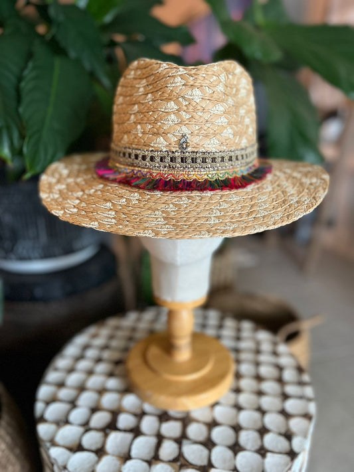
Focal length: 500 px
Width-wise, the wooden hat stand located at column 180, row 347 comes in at thirteen centimetres.
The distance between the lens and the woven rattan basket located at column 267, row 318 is one hundred fourteen centimetres.
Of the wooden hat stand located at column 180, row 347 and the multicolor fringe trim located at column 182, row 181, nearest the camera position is the multicolor fringe trim.
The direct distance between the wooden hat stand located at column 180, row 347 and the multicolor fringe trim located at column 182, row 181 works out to twenty-eight centimetres.
